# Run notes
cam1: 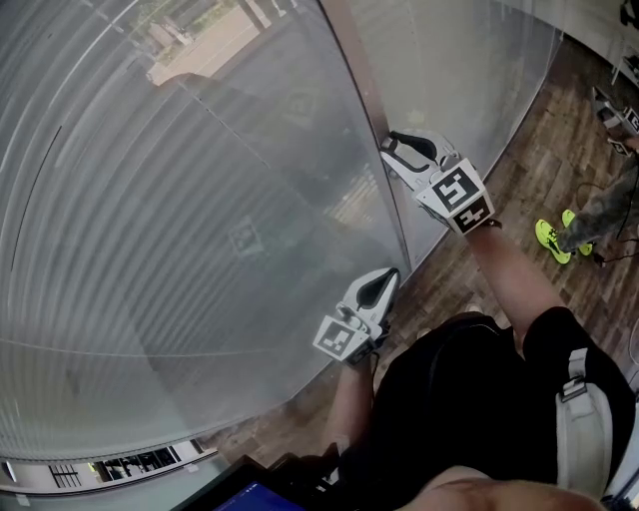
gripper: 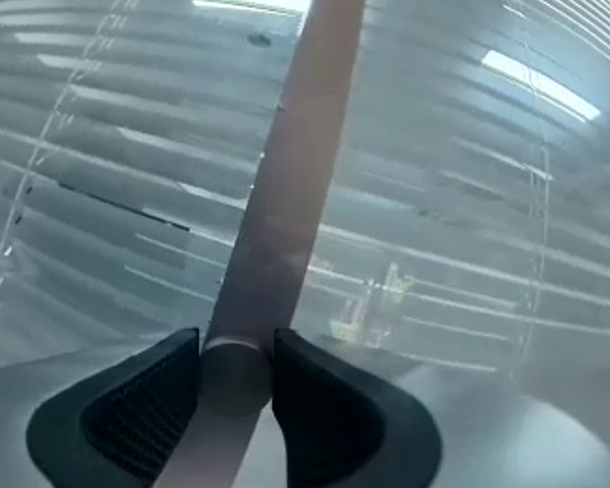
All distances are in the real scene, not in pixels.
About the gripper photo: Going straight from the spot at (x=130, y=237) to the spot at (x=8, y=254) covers 0.097 m.
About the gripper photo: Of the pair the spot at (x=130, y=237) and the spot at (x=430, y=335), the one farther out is the spot at (x=430, y=335).
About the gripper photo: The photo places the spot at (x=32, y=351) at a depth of 0.127 m.
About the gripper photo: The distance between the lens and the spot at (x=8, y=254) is 0.128 m.
